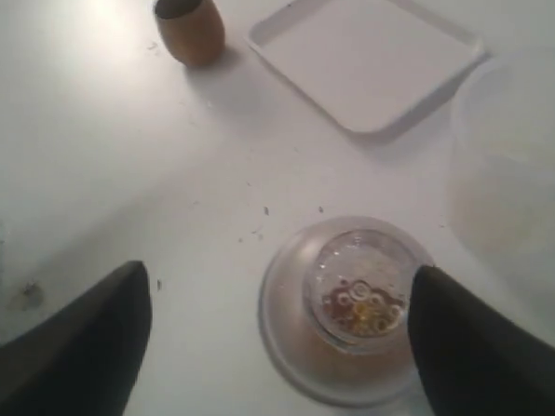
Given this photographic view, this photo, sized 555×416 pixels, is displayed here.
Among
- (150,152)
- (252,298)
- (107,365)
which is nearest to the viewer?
(107,365)

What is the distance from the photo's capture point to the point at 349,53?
0.504 meters

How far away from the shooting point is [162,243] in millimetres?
433

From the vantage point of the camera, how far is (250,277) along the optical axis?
39.6 cm

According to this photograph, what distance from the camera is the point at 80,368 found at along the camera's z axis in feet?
0.270

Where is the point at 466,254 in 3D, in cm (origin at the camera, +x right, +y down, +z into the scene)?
(14.9, 3.7, 36.7)

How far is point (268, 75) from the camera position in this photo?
0.514 m

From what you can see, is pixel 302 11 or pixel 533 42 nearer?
pixel 533 42

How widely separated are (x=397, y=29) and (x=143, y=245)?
353 millimetres

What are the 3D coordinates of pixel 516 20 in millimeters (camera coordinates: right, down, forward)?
(245, -193, 469)

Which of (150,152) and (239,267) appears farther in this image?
(150,152)

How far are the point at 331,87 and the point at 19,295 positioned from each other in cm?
36.9

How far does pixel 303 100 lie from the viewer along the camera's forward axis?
48.3 centimetres

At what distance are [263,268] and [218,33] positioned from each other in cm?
28.6

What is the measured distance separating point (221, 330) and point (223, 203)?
0.398 ft

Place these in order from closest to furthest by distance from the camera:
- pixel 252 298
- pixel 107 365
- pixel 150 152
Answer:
pixel 107 365
pixel 252 298
pixel 150 152

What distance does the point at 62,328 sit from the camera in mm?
84

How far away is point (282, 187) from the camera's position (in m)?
0.434

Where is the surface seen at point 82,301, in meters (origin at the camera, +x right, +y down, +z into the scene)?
(-0.040, 0.019, 0.096)

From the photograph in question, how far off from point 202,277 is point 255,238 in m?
0.058

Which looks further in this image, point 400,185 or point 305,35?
point 305,35

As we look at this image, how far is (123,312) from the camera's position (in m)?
0.101

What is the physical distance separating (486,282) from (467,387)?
0.291 meters
